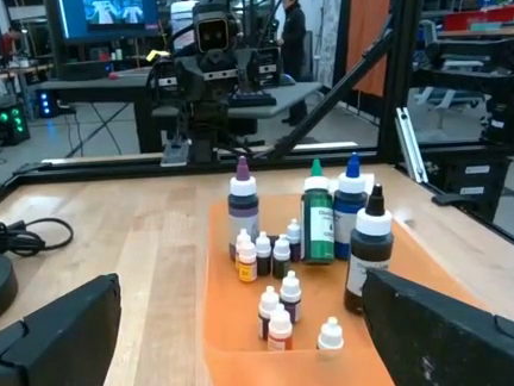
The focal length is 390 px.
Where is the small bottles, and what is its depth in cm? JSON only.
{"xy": [277, 317], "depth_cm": 29.8}
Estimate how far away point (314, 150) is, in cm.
80.1
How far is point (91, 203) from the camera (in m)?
0.65
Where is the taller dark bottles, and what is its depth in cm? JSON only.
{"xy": [370, 248], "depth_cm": 32.1}
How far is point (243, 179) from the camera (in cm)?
41.2
